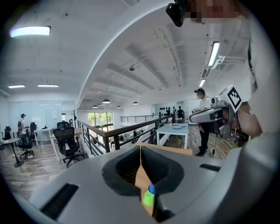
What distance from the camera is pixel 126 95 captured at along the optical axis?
6.424m

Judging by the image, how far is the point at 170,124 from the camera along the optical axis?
81.53 inches

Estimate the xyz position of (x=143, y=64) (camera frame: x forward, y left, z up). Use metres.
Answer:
(2.597, -0.228, 2.202)

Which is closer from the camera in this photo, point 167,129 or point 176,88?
point 167,129

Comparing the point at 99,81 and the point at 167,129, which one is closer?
the point at 167,129

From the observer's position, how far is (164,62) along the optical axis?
8.105 feet

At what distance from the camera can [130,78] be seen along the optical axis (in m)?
3.801

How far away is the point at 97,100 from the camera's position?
591.2 centimetres

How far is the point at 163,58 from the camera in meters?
2.274

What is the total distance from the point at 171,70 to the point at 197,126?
4213 mm

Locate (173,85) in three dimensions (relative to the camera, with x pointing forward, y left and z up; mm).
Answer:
(4961, -2934, 2361)

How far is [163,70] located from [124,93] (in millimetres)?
4082

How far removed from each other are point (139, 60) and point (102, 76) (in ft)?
8.095

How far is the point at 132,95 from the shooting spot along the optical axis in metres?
6.787

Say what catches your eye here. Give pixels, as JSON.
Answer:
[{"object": "green cup", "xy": [149, 198]}]

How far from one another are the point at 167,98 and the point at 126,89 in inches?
138.87

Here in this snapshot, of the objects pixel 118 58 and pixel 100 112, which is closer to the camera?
pixel 118 58

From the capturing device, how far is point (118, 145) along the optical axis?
88.2cm
